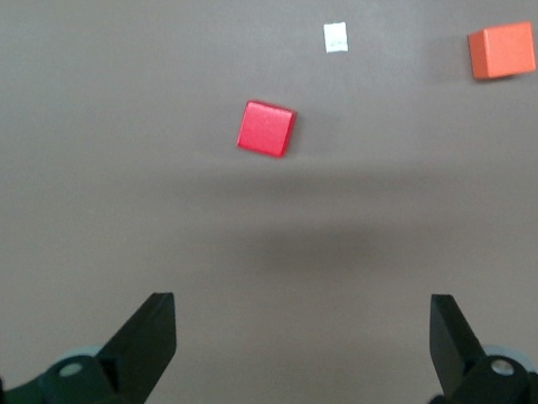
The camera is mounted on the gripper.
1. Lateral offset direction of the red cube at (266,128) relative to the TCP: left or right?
left
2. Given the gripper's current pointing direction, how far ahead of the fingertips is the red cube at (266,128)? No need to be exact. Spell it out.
twenty-eight centimetres
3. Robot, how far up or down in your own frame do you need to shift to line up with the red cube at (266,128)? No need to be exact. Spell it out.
five centimetres up
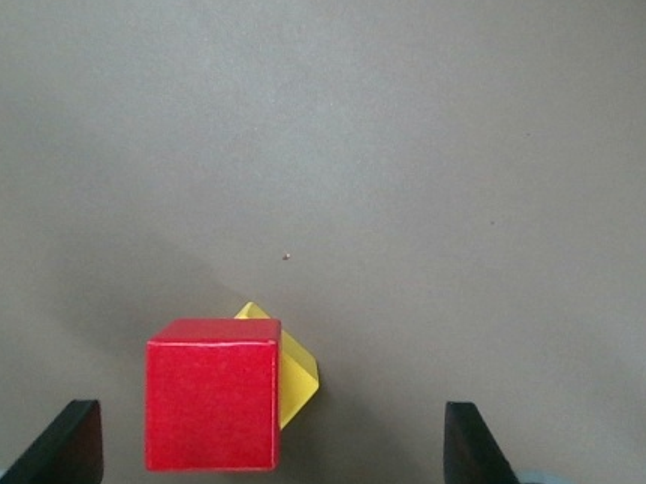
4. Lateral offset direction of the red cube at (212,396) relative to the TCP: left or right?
left
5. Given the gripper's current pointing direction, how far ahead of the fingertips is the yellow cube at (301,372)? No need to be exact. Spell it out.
ten centimetres
